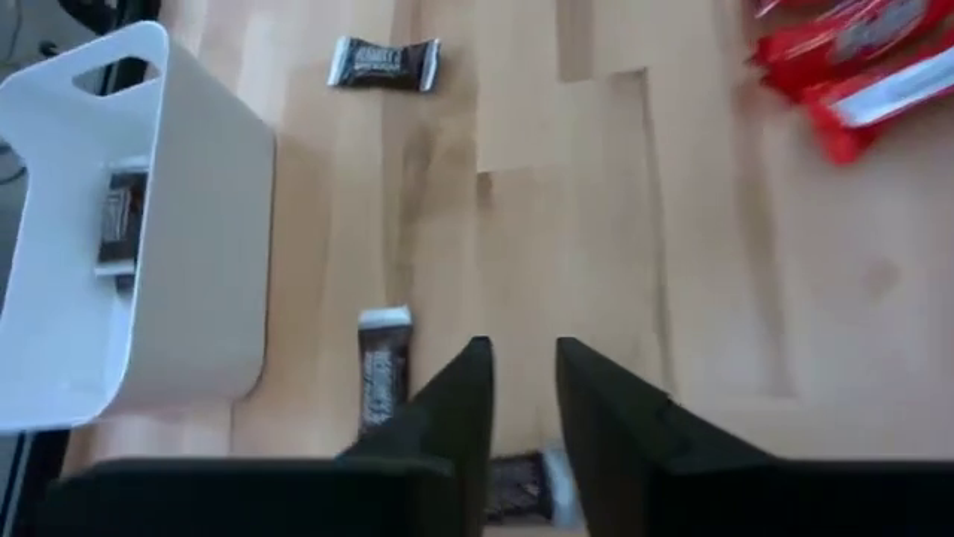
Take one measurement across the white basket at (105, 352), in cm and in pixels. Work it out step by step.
Real size: about 14.3 cm
Edge pixels: (21, 225), (269, 225)
Size in pixels = 269 - 21 = 248 px
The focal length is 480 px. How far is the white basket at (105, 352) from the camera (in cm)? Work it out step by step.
Distance from the camera = focal length * real size / size in pixels = 480 * 14.3 / 248 = 27.7 cm
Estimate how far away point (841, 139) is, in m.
0.182
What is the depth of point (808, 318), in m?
0.186
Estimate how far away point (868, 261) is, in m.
0.184
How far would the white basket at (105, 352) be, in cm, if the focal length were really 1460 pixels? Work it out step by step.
Distance from the camera = focal length * real size / size in pixels = 1460 * 14.3 / 248 = 84.2 cm
